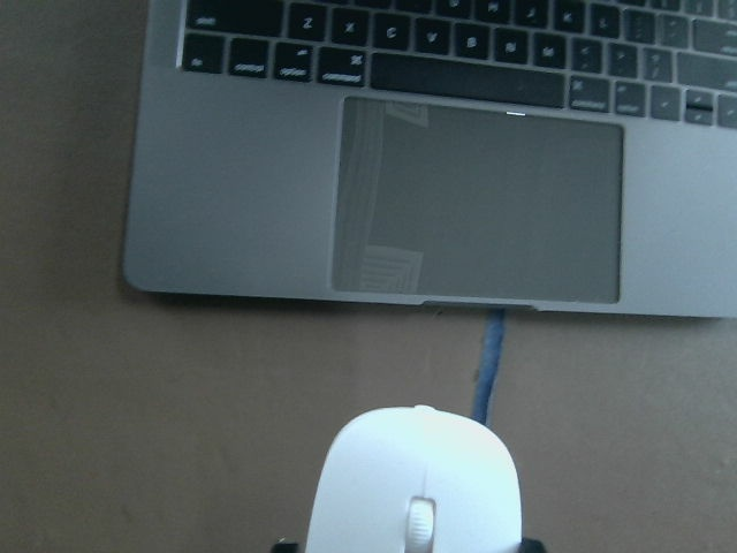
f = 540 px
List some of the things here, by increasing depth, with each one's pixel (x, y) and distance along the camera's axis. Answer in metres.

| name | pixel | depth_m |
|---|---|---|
| blue strip | [494, 332] | 0.252 |
| gray laptop | [538, 154] | 0.255 |

